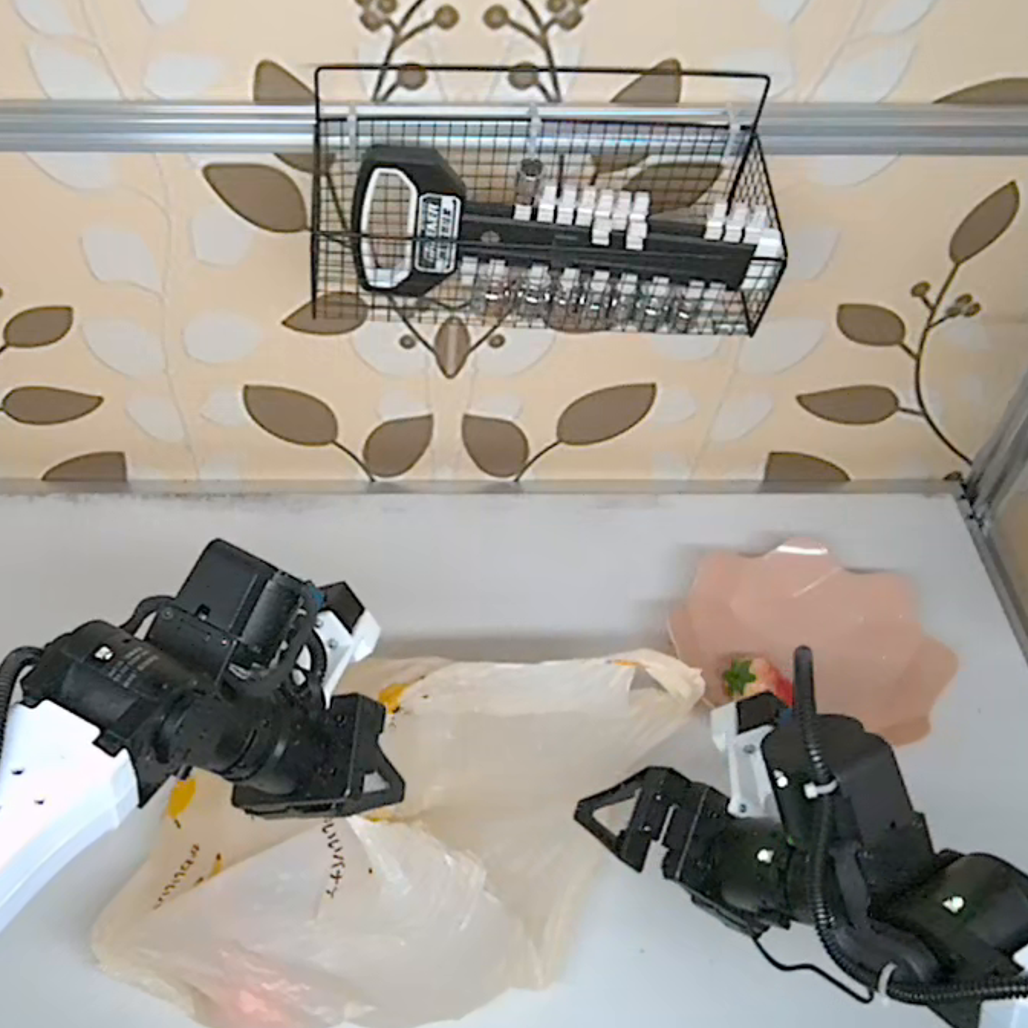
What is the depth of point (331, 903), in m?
0.747
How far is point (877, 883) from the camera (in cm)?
60.4
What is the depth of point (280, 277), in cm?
86.0
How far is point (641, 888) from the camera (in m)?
0.937
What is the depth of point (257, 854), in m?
0.774
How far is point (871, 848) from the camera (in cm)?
60.2
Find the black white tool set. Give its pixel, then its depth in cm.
(511, 251), 85.4 cm
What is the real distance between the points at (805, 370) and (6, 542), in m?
0.850
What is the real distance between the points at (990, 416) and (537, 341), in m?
0.493
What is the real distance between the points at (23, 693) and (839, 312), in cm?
88.7
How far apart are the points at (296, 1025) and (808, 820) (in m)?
0.391
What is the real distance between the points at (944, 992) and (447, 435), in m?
0.777
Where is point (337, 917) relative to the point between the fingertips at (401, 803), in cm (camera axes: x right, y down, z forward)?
-4.3, 7.6, 0.5
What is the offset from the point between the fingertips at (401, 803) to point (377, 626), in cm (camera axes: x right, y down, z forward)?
-1.6, -11.8, -1.1
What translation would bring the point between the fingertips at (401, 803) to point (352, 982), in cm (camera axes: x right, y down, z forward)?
-3.3, 13.0, 3.5
